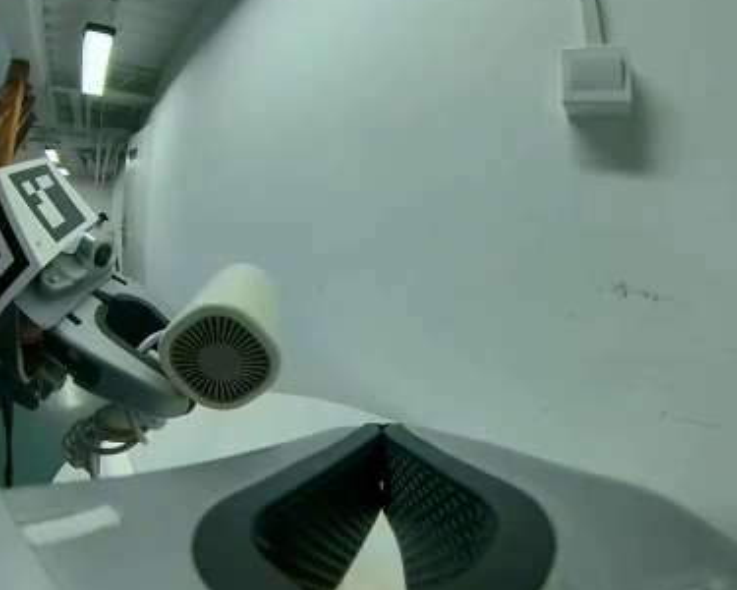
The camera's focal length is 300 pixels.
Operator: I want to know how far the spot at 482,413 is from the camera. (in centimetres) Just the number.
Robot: 44.0
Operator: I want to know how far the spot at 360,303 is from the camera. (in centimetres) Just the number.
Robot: 59.3
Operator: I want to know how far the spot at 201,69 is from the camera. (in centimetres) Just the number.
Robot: 122.0
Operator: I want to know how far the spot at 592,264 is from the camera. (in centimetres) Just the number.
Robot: 31.7
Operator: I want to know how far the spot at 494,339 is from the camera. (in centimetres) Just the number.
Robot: 41.9
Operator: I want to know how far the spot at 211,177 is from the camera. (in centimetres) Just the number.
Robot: 109.1
